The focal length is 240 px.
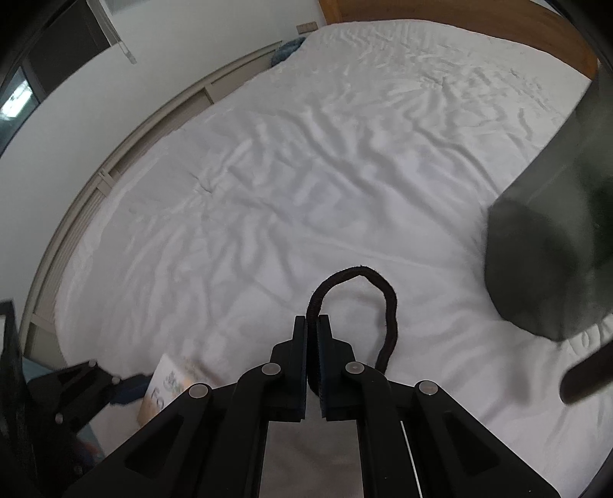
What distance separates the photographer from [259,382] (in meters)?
0.07

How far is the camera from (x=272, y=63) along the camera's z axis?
125.2cm

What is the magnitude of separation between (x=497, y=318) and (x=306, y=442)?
0.15m

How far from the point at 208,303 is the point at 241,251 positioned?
5.6cm

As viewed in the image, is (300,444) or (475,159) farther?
(475,159)

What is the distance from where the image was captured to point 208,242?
229mm

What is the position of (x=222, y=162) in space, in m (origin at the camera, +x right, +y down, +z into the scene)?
(-0.120, -0.144, 0.316)

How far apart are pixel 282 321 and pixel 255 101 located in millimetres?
504

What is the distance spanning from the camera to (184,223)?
0.873ft

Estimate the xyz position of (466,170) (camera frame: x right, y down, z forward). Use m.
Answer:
(0.160, -0.089, 0.183)

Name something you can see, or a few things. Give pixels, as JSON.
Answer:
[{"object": "dark hair tie", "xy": [390, 306]}, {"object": "wooden headboard", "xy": [459, 19]}, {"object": "box", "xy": [552, 245]}]

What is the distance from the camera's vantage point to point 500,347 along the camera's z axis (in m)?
0.11

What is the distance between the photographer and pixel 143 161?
47.6 centimetres

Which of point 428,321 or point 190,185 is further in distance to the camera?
point 190,185

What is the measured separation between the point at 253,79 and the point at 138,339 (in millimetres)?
853

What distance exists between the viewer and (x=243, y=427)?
0.169ft

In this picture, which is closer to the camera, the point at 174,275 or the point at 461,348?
the point at 461,348

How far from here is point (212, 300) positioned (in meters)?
0.20
